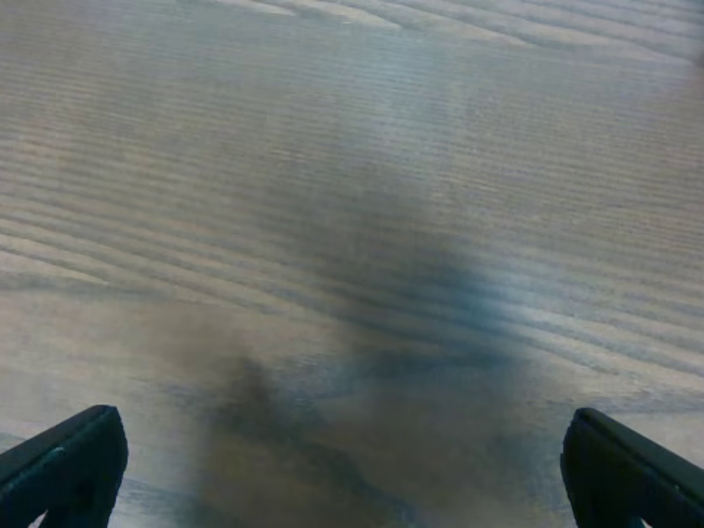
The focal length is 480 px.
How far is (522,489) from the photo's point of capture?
0.531ft

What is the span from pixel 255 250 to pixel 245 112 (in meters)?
0.080

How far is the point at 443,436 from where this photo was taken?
16.9 cm

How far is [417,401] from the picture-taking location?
17.5 cm

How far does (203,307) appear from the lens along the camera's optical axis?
190 millimetres

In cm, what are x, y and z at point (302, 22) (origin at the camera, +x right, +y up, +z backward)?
(-2.8, 13.7, -26.9)

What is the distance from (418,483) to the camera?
162 mm

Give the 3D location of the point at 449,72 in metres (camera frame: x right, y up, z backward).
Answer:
(0.051, 0.101, -0.253)

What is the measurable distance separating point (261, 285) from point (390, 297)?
5.3 cm

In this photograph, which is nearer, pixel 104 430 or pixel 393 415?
pixel 104 430

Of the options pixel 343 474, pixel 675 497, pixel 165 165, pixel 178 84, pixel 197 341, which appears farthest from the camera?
pixel 178 84

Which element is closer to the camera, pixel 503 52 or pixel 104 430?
pixel 104 430

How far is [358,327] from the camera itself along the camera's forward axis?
0.187 metres

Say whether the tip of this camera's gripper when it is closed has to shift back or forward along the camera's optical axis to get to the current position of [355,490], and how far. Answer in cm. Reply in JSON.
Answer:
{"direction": "forward", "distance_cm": 6.6}

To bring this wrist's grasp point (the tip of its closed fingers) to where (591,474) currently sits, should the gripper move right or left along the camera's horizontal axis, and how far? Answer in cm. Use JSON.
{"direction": "right", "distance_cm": 4.7}

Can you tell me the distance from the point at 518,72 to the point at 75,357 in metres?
0.249

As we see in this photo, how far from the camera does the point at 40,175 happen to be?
218 millimetres

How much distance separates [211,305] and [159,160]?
8.2 cm

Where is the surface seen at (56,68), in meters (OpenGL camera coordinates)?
(-0.159, 0.105, -0.250)

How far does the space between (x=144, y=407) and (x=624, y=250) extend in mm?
204

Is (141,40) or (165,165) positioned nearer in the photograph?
(165,165)

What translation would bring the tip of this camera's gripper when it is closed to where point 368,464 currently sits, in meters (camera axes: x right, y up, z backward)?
(0.009, -0.035, -0.070)

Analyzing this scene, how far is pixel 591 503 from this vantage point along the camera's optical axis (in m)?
0.087

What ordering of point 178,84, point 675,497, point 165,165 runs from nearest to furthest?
point 675,497 → point 165,165 → point 178,84

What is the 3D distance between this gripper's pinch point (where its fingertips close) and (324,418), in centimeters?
8.0

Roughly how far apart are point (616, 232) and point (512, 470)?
4.46 inches

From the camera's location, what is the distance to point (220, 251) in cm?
20.1
